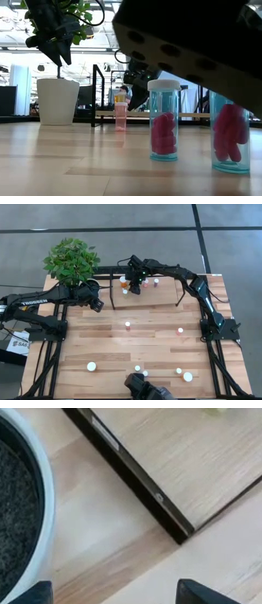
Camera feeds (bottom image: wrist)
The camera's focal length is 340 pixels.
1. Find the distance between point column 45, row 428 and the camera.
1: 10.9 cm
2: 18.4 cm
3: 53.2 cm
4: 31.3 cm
4
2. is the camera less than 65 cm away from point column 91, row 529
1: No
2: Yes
2
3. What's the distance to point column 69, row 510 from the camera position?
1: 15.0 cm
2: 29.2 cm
2
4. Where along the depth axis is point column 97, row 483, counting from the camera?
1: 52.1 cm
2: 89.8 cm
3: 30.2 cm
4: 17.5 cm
3
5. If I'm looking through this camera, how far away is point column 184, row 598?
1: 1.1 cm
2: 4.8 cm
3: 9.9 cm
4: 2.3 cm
3
